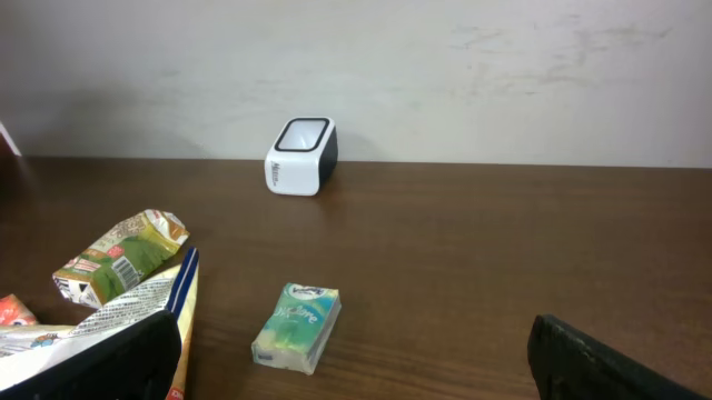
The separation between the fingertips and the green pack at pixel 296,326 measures 20.9 centimetres.
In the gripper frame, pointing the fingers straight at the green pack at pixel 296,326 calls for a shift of 4.6 centimetres to the left and 14.1 centimetres down.
